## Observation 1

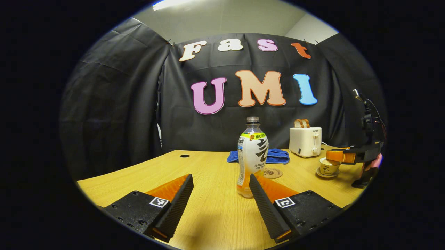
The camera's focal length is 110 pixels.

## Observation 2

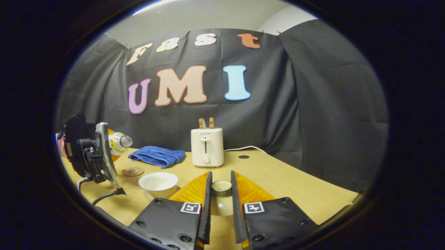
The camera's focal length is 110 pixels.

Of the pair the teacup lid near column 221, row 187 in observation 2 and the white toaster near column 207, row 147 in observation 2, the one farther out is the white toaster.
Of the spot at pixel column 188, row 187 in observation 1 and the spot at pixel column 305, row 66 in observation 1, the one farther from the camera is the spot at pixel column 305, row 66 in observation 1.
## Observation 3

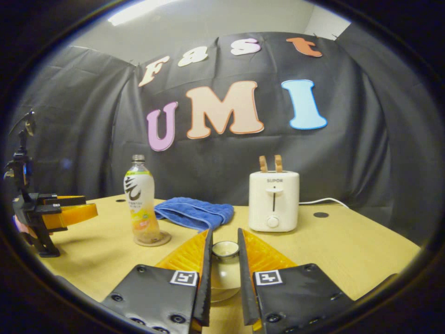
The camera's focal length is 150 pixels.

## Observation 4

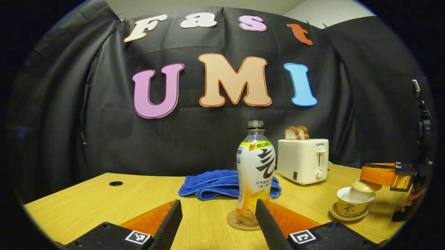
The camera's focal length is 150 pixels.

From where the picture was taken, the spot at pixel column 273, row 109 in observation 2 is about 69.4cm away.
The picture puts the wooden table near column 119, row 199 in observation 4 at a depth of 27.6cm.
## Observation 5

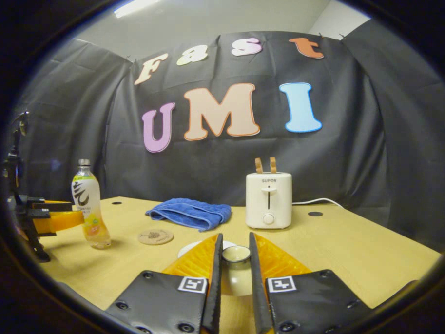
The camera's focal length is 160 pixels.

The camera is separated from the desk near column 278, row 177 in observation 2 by 29.8cm.
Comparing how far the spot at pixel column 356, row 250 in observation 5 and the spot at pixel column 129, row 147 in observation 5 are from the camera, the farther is the spot at pixel column 129, row 147 in observation 5.
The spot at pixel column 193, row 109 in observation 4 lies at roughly 65.2cm from the camera.
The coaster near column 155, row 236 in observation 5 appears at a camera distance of 33.9cm.
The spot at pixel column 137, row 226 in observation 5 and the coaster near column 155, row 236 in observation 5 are 12.2cm apart.
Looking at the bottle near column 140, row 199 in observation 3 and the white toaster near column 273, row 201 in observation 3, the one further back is the white toaster.
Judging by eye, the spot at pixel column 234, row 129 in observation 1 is 76.2cm from the camera.
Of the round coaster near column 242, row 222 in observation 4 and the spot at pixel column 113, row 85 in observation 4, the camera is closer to the round coaster near column 242, row 222 in observation 4.
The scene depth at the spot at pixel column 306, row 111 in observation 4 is 72.3cm.
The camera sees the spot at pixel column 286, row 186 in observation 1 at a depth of 22.5cm.
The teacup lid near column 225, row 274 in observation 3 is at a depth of 8.9cm.
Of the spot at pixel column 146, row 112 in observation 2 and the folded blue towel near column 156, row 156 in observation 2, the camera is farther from the spot at pixel column 146, row 112 in observation 2.
